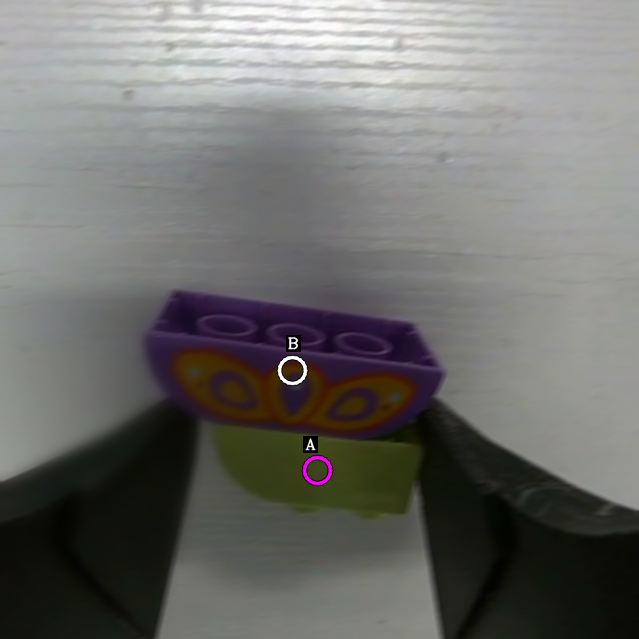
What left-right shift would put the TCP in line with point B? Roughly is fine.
1 mm left
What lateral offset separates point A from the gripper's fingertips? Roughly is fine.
4 mm right
